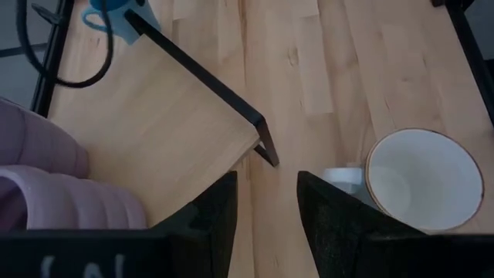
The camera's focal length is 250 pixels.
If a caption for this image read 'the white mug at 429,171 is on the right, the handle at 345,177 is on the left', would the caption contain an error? no
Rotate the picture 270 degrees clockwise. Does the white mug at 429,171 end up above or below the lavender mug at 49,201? above
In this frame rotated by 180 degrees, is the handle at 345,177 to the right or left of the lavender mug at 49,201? left
